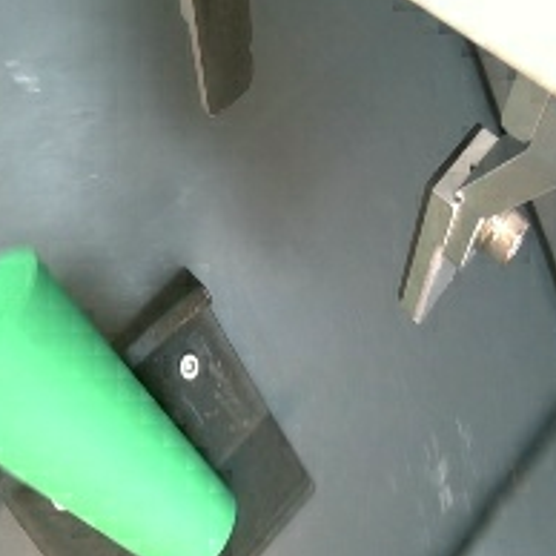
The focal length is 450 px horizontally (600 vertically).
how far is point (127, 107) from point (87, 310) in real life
Taking depth into account, point (87, 310) and point (127, 107) are 0.080 metres apart.
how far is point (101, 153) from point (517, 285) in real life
Taking depth into account, point (517, 285) and point (101, 153) are 0.275 metres apart.
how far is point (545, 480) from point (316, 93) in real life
Taking depth into account, point (316, 93) and point (545, 480) are 0.252 metres apart.
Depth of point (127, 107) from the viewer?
The depth of point (127, 107) is 0.227 metres.
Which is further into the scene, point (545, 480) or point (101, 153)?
In terms of distance to the camera, between point (545, 480) and point (101, 153) the larger belongs to point (545, 480).
